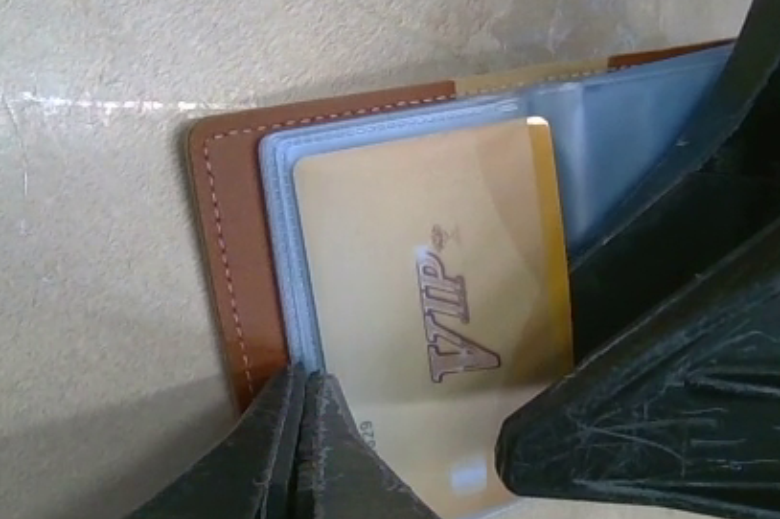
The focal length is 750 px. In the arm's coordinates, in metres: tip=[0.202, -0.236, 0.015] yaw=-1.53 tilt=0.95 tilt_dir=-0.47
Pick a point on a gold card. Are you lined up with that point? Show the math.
Gold card: at (434, 232)
Going straight down, the gripper lands at: (286, 383)
Offset right in the image ≈ 0.020 m
Offset up in the image ≈ 0.031 m
Image right, in the arm's axes = (cos(yaw), sin(yaw)) = (cos(-1.53), sin(-1.53)) = (0.041, -0.999)
Image up, in the arm's axes = (-sin(yaw), cos(yaw)) = (0.999, 0.041)
Move = offset right × image right + offset up × image up = 0.020 × (0.041, -0.999) + 0.031 × (0.999, 0.041) = (0.032, -0.019) m
New position = tip + move = (0.202, -0.236) + (0.032, -0.019) = (0.234, -0.255) m
Length of the move = √(0.032² + (-0.019)²) = 0.037 m
Lined up (within 0.02 m)? 0.037 ≥ 0.02, so no
